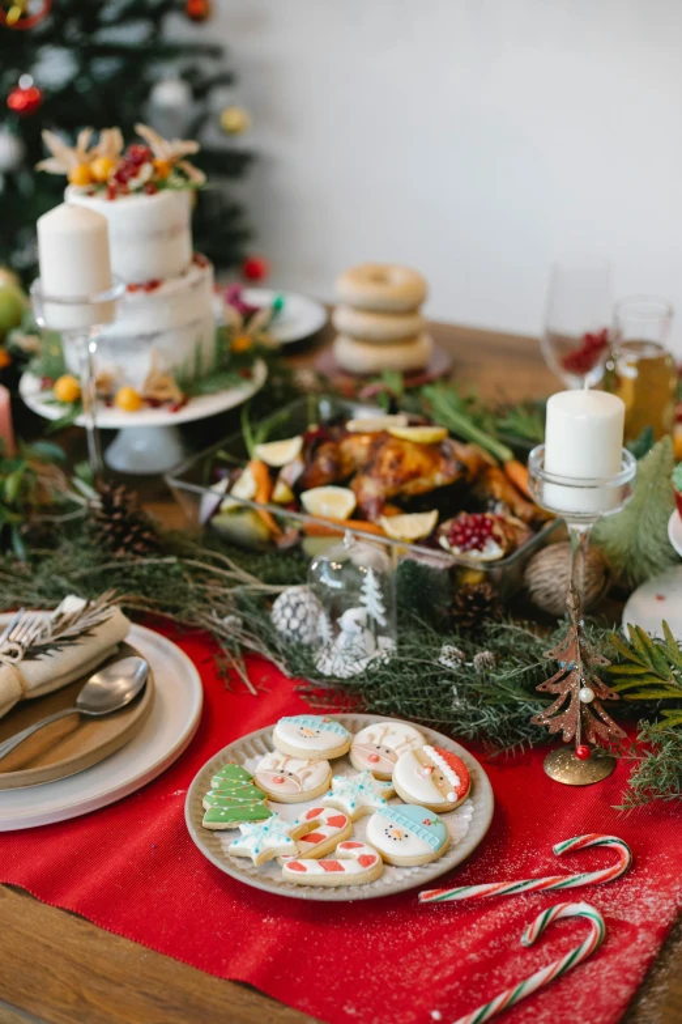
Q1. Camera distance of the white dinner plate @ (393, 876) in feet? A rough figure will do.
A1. 4

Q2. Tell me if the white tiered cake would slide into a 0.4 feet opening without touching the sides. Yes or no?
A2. no

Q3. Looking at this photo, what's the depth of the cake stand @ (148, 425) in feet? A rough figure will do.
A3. 5

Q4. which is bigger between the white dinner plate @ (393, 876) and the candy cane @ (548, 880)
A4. white dinner plate

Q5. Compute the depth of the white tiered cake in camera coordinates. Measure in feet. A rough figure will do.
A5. 6

